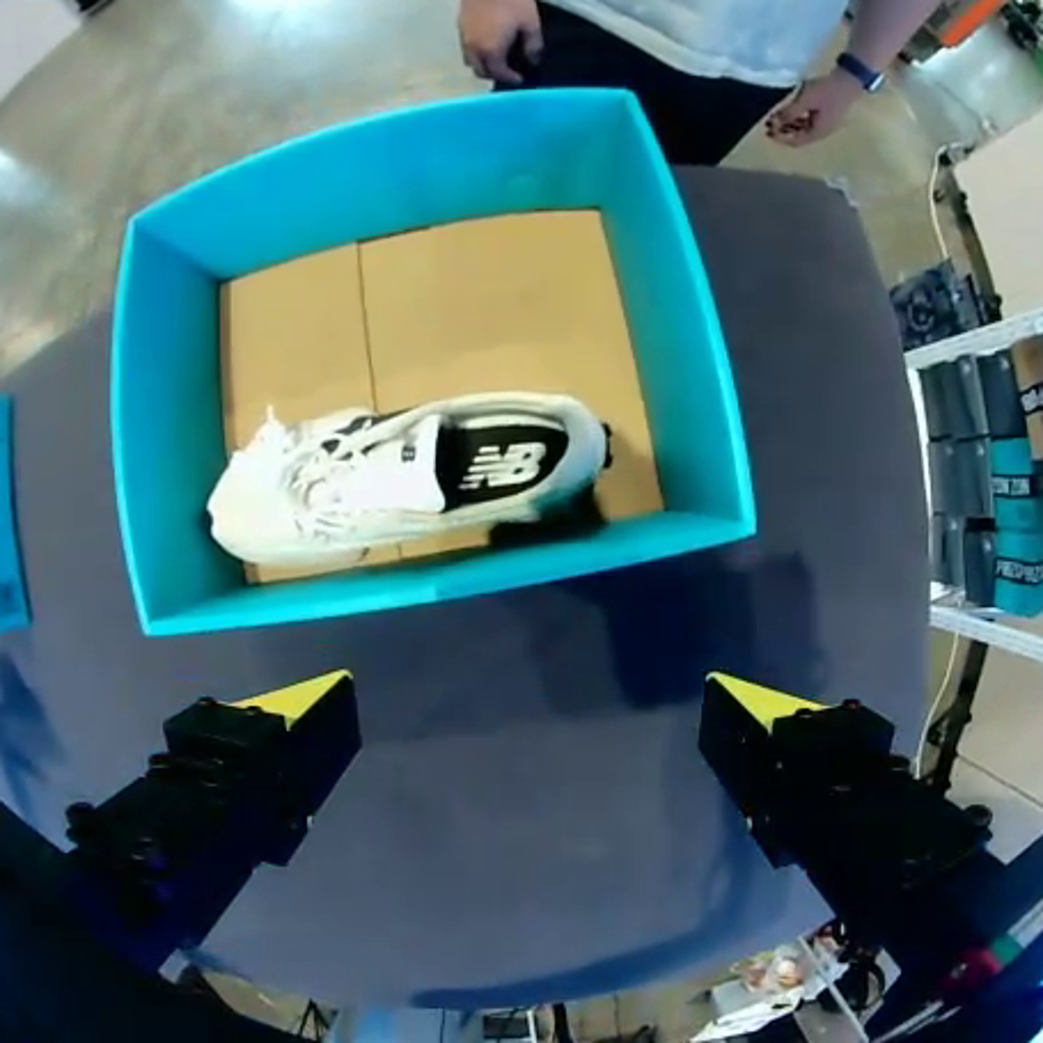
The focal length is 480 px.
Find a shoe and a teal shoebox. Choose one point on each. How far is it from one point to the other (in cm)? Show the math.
Shoe: pixel (344, 482), depth ~ 26.9 cm
Teal shoebox: pixel (528, 150), depth ~ 27.8 cm
Gap across the image ~ 26.4 cm
Depth gap = 27.8 - 26.9 = 0.9 cm
Straight-line distance = sqrt(gap across the image**2 + depth gap**2) = sqrt(26.4**2 + 0.9**2) = 26.4 cm
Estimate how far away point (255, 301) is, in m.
0.35
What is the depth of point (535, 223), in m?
0.36
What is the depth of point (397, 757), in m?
0.37
